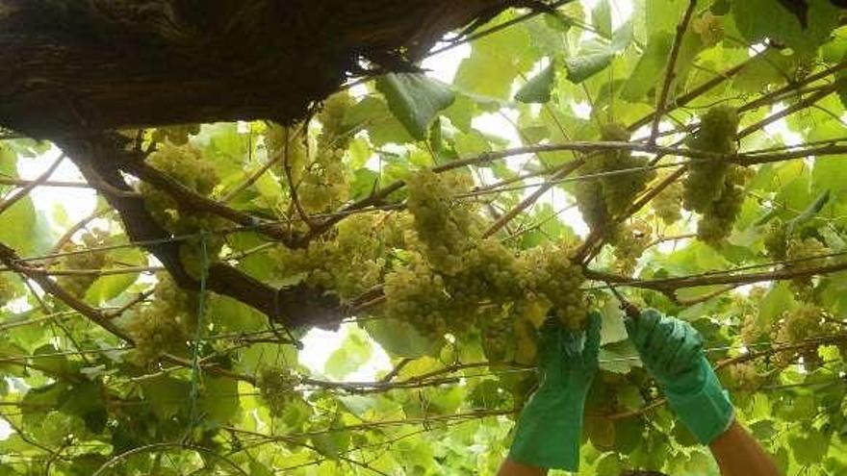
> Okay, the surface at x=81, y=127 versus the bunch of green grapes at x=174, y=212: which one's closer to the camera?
The surface at x=81, y=127.
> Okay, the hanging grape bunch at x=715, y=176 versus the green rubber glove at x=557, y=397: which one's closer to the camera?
The hanging grape bunch.
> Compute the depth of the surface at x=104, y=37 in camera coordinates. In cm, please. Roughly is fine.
Approximately 182 cm.
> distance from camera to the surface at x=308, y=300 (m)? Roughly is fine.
Approximately 2.35 m.
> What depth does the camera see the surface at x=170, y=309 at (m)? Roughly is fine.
Approximately 2.34 m.
